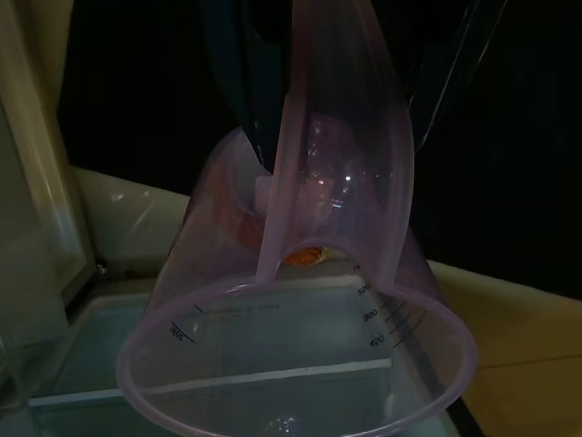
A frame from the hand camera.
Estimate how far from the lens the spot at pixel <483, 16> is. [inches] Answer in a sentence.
Measured from the camera, the spot at pixel <483, 16> is 2.4 inches away.
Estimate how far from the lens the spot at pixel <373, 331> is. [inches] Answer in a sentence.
Measured from the camera, the spot at pixel <373, 331> is 5.7 inches away.
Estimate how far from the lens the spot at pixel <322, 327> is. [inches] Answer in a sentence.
Measured from the camera, the spot at pixel <322, 327> is 6.2 inches away.
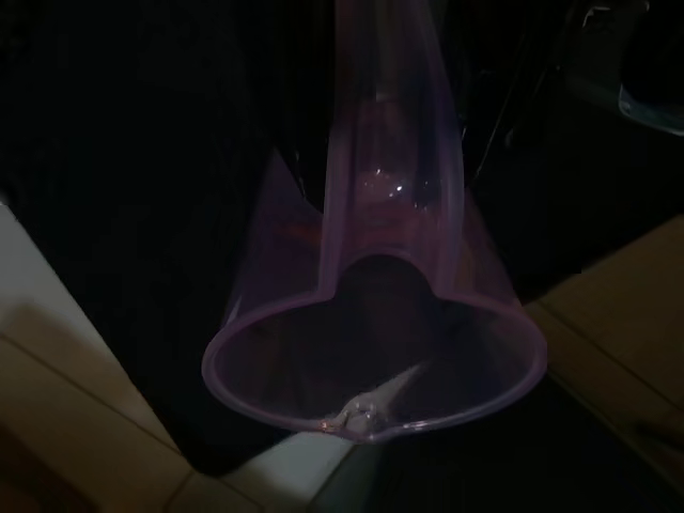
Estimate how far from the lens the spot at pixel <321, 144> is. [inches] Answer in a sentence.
Measured from the camera, the spot at pixel <321, 144> is 3.0 inches away.
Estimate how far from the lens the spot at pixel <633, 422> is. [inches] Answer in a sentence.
Measured from the camera, the spot at pixel <633, 422> is 32.7 inches away.
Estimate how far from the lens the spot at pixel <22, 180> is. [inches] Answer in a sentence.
Measured from the camera, the spot at pixel <22, 180> is 24.6 inches away.
